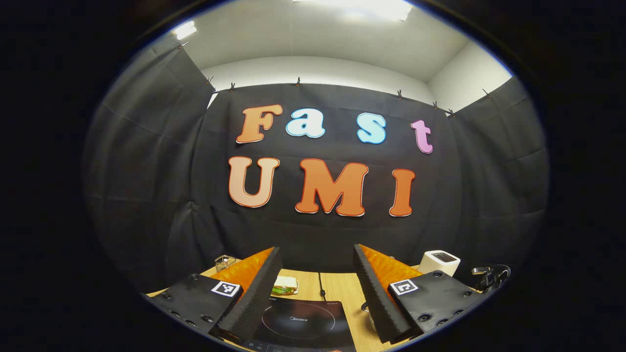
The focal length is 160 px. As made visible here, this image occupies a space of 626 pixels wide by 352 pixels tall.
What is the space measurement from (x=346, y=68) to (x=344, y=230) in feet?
7.078

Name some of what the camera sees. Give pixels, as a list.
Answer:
- induction cooktop (303,322)

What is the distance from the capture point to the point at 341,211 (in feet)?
2.302

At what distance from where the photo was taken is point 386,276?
79 mm

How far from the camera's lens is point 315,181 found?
0.732 metres

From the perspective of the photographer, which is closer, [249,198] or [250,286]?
[250,286]

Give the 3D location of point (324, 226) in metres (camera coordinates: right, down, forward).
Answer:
(0.055, 0.263, 0.699)

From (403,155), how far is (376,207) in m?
0.360

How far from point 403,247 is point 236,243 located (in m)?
0.912

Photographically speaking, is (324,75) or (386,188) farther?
(324,75)

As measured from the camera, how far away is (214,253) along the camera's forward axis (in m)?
0.669

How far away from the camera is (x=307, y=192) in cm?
72.3

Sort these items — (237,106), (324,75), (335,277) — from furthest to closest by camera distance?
(324,75) > (237,106) > (335,277)

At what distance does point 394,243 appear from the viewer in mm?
664

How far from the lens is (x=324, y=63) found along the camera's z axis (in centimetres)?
156.9

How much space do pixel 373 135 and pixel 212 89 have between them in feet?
4.164

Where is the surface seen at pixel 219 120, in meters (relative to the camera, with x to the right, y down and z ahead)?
(-0.620, -0.430, 0.822)

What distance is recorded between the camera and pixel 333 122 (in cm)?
79.4
